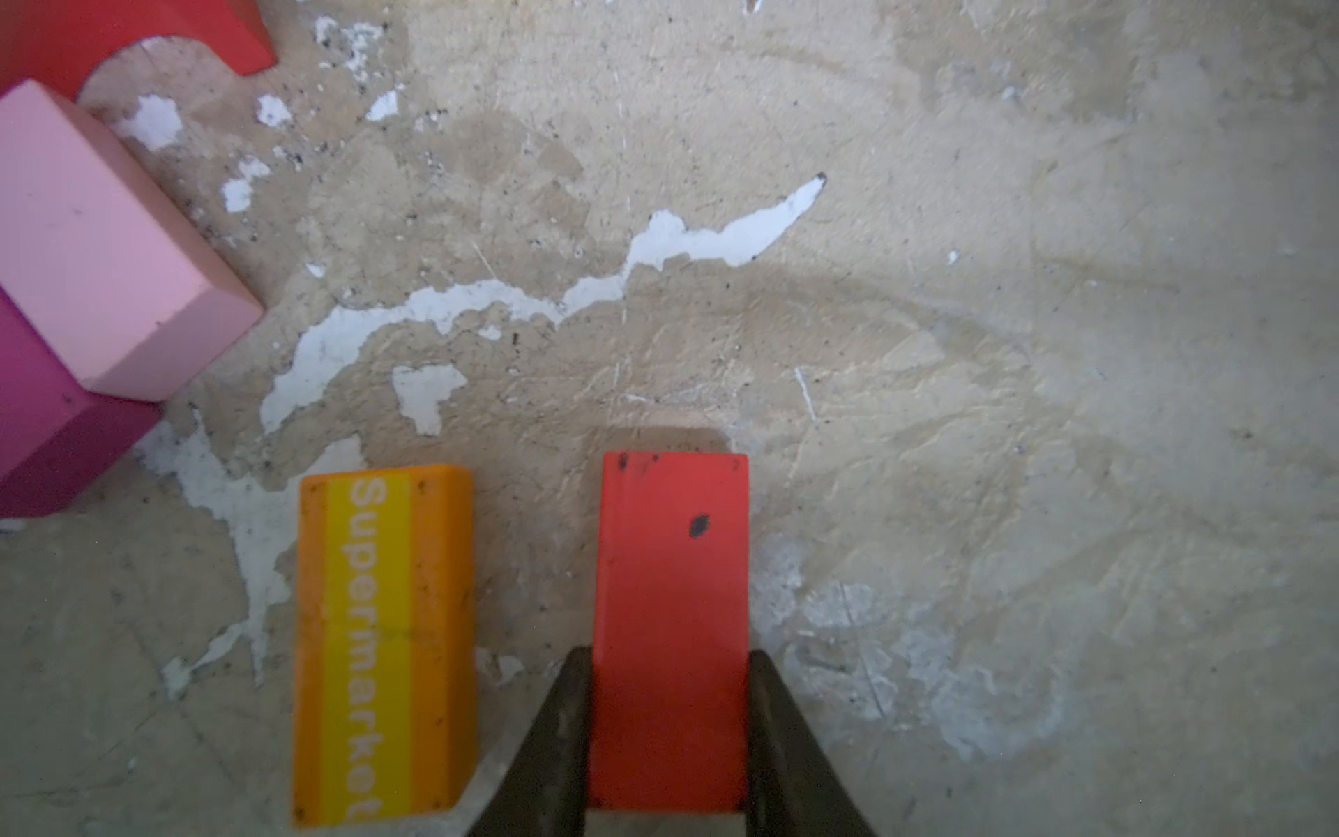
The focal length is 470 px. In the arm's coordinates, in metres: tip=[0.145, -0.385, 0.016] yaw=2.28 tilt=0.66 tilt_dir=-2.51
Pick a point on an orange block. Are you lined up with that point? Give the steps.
Orange block: pixel (384, 646)
Going straight down, the gripper lands at: (662, 684)
Error right in the image: about -0.051 m
Error up in the image: about 0.010 m
Image right, in the arm's axes = (cos(yaw), sin(yaw)) = (cos(2.28), sin(2.28)) = (-0.651, 0.759)
Image up, in the arm's axes = (-sin(yaw), cos(yaw)) = (-0.759, -0.651)
Move = error right * image right + error up * image up = -0.051 * (-0.651, 0.759) + 0.010 * (-0.759, -0.651) = (0.026, -0.045) m
New position = tip + move = (0.145, -0.385) + (0.026, -0.045) = (0.171, -0.430) m
Distance to move = sqrt(0.026^2 + (-0.045)^2) = 0.052 m
Lined up (within 0.02 m)? 0.052 >= 0.02, so no
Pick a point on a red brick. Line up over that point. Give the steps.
Red brick: pixel (670, 579)
Going straight down, the gripper lands at: (662, 684)
Error right in the image: about 0.001 m
Error up in the image: about 0.020 m
Image right, in the arm's axes = (cos(yaw), sin(yaw)) = (cos(2.28), sin(2.28)) = (-0.651, 0.759)
Image up, in the arm's axes = (-sin(yaw), cos(yaw)) = (-0.759, -0.651)
Move = error right * image right + error up * image up = 0.001 * (-0.651, 0.759) + 0.020 * (-0.759, -0.651) = (-0.016, -0.012) m
New position = tip + move = (0.145, -0.385) + (-0.016, -0.012) = (0.129, -0.397) m
Distance to move = sqrt((-0.016)^2 + (-0.012)^2) = 0.02000 m
Lined up already (within 0.02 m)? 0.02000 >= 0.02, so no
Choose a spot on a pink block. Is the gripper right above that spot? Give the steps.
Pink block: pixel (109, 246)
Going straight down, the gripper lands at: (662, 684)
Error right in the image: about -0.112 m
Error up in the image: about 0.082 m
Image right, in the arm's axes = (cos(yaw), sin(yaw)) = (cos(2.28), sin(2.28)) = (-0.651, 0.759)
Image up, in the arm's axes = (-sin(yaw), cos(yaw)) = (-0.759, -0.651)
Move = error right * image right + error up * image up = -0.112 * (-0.651, 0.759) + 0.082 * (-0.759, -0.651) = (0.011, -0.138) m
New position = tip + move = (0.145, -0.385) + (0.011, -0.138) = (0.156, -0.523) m
Distance to move = sqrt(0.011^2 + (-0.138)^2) = 0.138 m
Lined up (within 0.02 m)? 0.138 >= 0.02, so no
